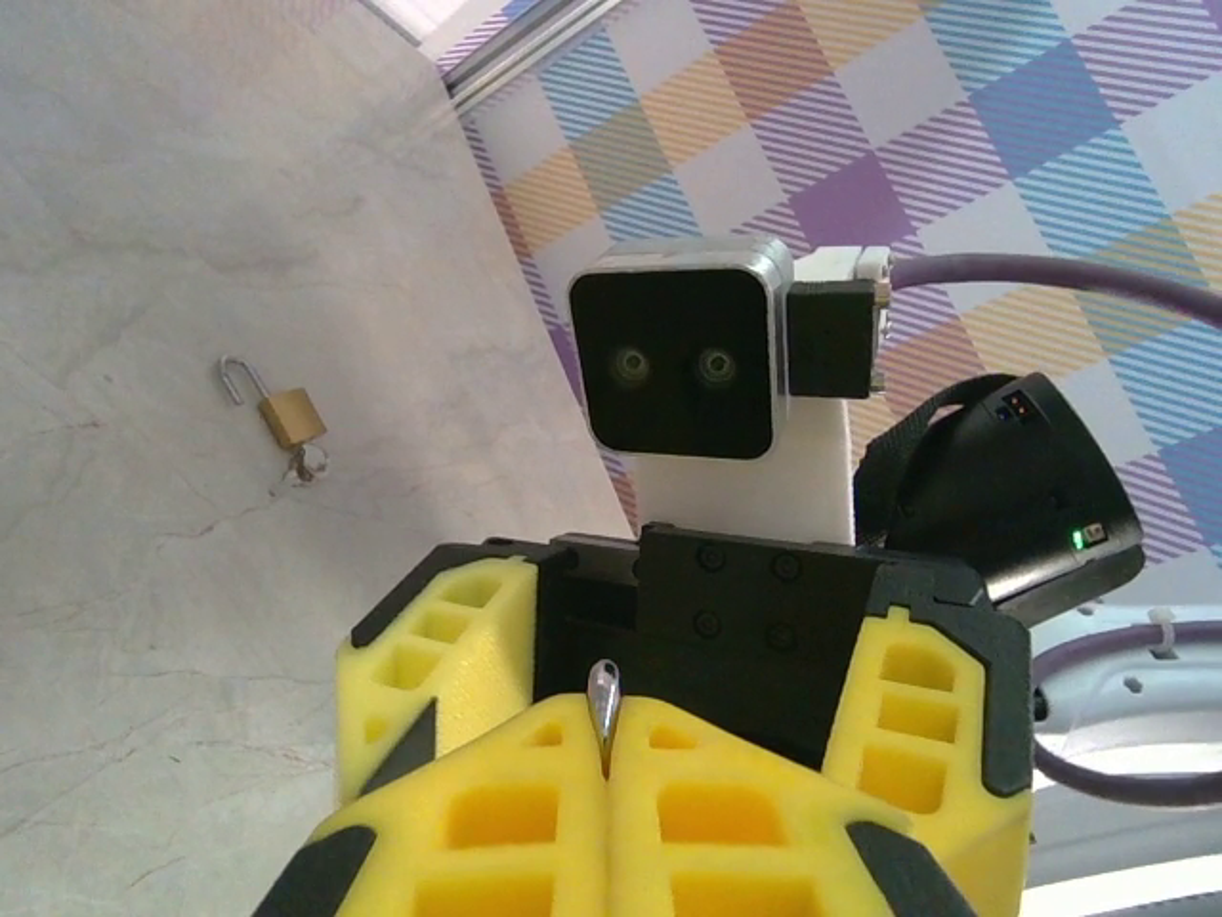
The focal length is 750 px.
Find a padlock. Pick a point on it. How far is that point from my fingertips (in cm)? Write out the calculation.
Where the fingertips would meet: at (606, 744), depth ≈ 9.3 cm
Padlock: at (291, 415), depth ≈ 34.2 cm
Ahead = object depth − fingertip depth = 34.2 − 9.3 = 24.9 cm
Right of the fingertips ≈ -14.2 cm
Down from the fingertips ≈ -5.6 cm
Total distance = √(ahead² + right² + down²) = √(24.9² + (-14.2)² + (-5.6)²) = 29.2 cm
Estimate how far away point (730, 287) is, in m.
0.138
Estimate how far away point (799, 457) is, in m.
0.167
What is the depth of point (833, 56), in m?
0.708
